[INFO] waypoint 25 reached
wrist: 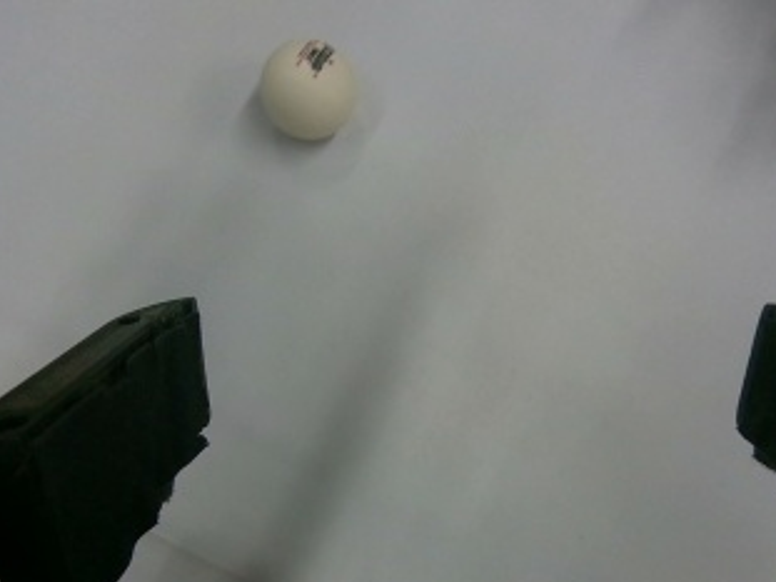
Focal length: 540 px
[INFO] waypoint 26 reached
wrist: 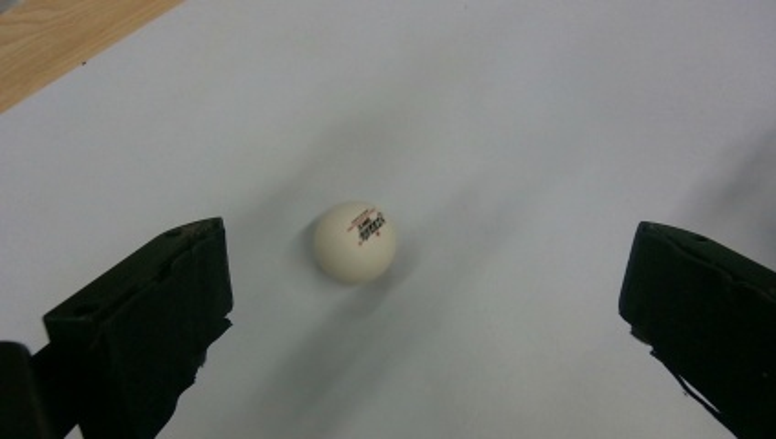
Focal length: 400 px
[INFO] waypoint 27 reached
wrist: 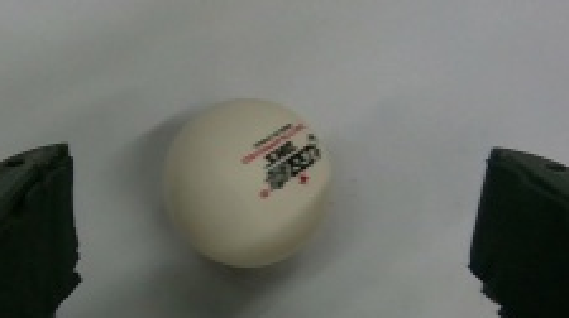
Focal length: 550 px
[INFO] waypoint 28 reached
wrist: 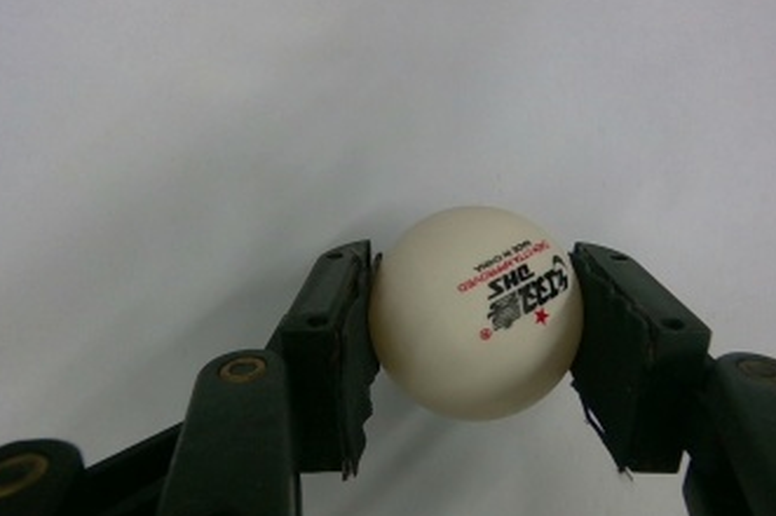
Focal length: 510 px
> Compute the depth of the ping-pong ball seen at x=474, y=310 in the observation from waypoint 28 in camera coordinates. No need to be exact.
about 0.07 m
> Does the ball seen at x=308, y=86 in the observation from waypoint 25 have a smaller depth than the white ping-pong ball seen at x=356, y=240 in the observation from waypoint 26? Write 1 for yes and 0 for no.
0
